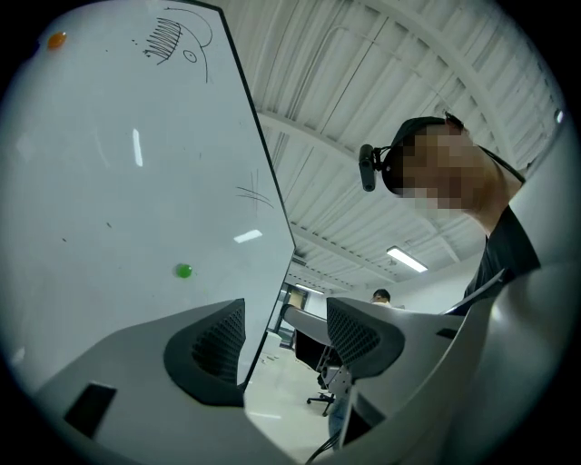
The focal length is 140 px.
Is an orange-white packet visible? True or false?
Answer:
false
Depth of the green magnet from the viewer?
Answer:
approx. 0.23 m
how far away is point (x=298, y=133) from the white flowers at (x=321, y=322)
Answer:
not found
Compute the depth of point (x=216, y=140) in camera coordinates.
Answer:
approx. 0.26 m
